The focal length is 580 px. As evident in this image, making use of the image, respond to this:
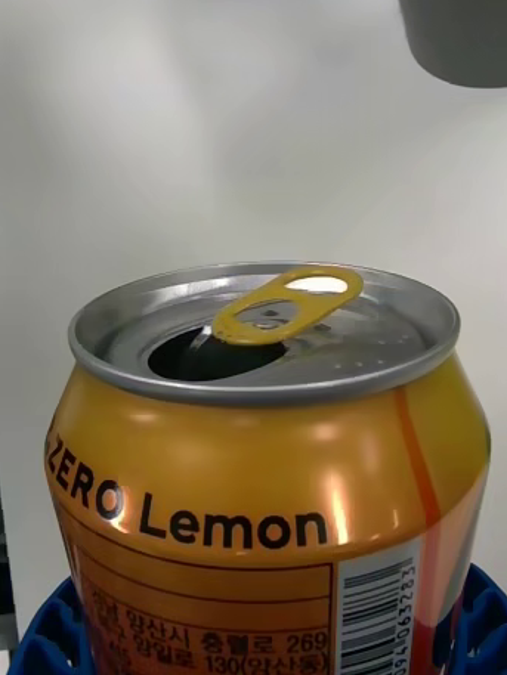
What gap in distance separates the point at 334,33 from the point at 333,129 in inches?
4.82

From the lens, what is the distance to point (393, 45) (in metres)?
0.519

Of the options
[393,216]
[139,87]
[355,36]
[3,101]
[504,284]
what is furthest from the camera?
[3,101]

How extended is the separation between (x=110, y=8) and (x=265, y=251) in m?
0.436

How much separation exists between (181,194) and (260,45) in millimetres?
187

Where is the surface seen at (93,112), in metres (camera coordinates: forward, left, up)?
(0.615, 0.163, 0.230)

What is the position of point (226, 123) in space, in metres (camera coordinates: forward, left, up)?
(0.543, 0.024, 0.195)

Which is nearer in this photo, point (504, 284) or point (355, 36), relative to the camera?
point (504, 284)

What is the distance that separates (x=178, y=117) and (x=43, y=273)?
19.6 cm

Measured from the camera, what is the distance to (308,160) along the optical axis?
490 mm

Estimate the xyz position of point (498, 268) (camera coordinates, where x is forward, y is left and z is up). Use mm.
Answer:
(387, -165, 47)

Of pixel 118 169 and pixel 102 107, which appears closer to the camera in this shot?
pixel 118 169

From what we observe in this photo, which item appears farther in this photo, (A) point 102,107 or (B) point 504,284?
(A) point 102,107

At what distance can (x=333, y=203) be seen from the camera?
1.509 ft

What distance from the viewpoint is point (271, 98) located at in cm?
54.0

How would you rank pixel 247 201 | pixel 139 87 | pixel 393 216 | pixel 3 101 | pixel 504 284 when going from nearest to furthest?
pixel 504 284 < pixel 393 216 < pixel 247 201 < pixel 139 87 < pixel 3 101

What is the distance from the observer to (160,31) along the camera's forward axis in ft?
2.121

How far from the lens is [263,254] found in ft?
1.502

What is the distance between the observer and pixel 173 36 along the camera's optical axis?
634 millimetres

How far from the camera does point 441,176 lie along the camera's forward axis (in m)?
0.438

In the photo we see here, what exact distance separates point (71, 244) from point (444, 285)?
32.6cm

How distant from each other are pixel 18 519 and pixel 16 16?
647 millimetres

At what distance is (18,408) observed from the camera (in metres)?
0.463
